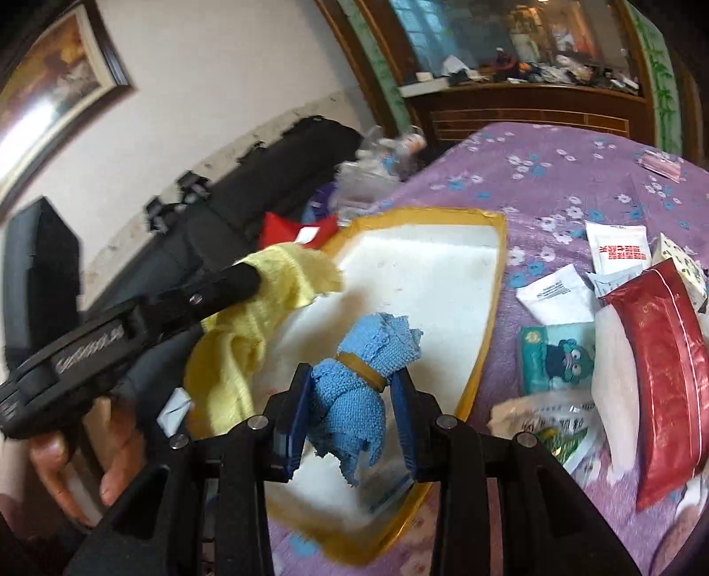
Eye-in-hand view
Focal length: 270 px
Relative to the camera, point (555, 239) sits at a depth of 21 centimetres.
From the viewpoint of this photo, point (306, 329) is 26 centimetres away.
Point (170, 131) appears at a camera distance of 86 centimetres.
Point (361, 265) lies at roughly 30 centimetres from the camera.
